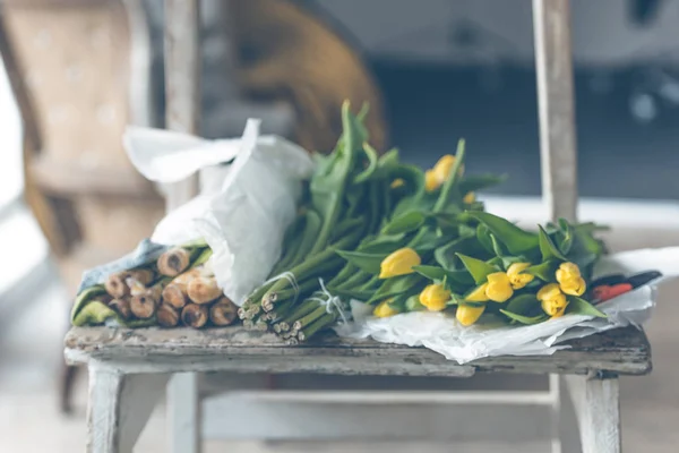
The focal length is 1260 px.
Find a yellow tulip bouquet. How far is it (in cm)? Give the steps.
Location: (415, 247)
Edges: (286, 240), (595, 257)
Span in the image = √((595 − 286)² + (257 − 240)²) = 309 px
Physical span ≈ 24.8 cm
Distance from the camera = focal length × physical span / span in the image = 1260 × 24.8 / 309 = 101.1 cm
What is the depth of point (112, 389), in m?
1.02
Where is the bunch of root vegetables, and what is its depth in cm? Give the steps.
Location: (160, 295)
Edges: (76, 304), (218, 288)
Span in the image = √((218 − 76)² + (304 − 288)²) = 143 px
Physical span ≈ 11.4 cm
Distance from the camera = focal length × physical span / span in the image = 1260 × 11.4 / 143 = 100.4 cm
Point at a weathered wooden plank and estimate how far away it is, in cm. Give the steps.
Location: (337, 355)
Edges: (66, 345), (650, 359)
Span in the image = √((650 − 66)² + (359 − 345)²) = 584 px
Physical span ≈ 45.5 cm
Distance from the camera = focal length × physical span / span in the image = 1260 × 45.5 / 584 = 98.2 cm
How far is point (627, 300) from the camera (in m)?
0.99
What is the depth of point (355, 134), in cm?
109.8
